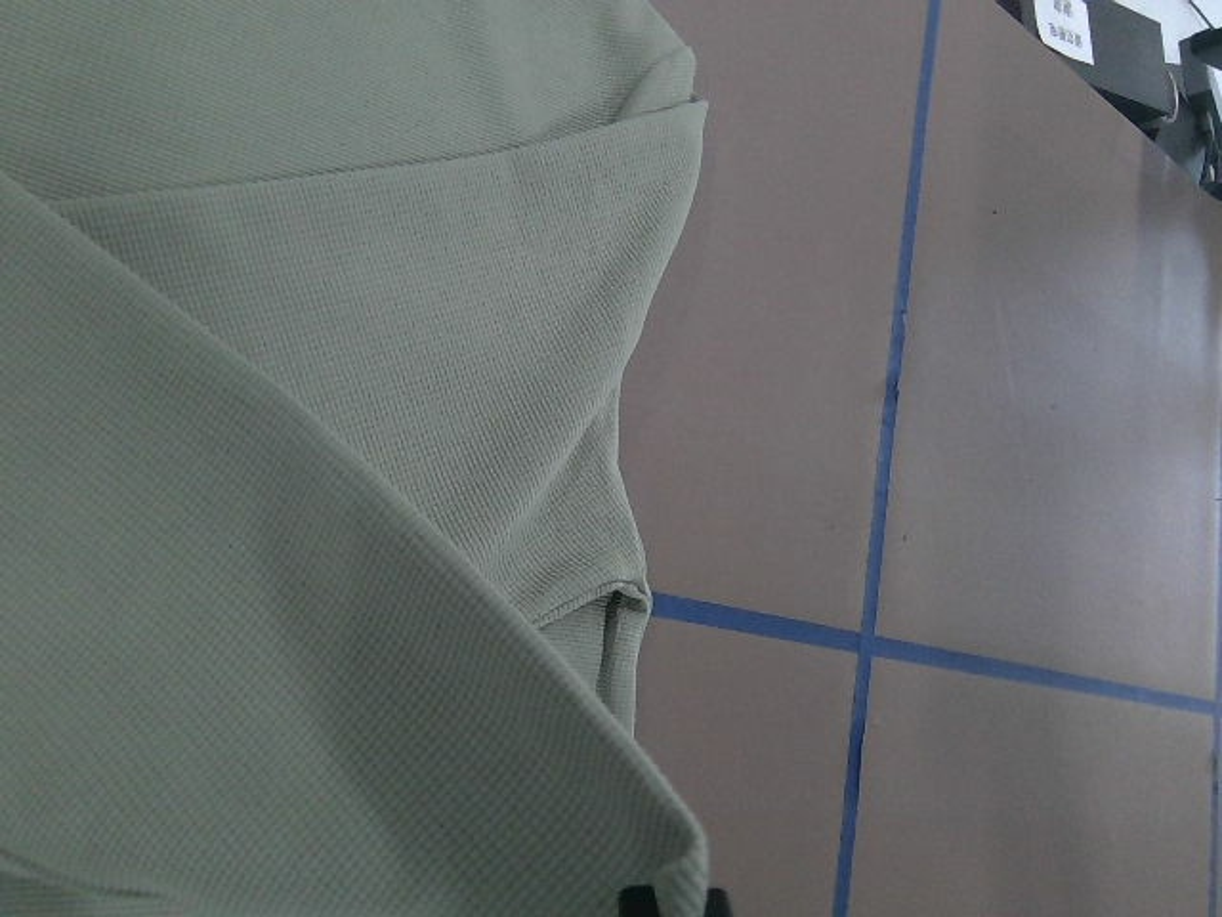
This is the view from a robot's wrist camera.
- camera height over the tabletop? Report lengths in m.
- 0.294 metres
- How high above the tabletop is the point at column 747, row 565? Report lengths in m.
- 0.000 metres
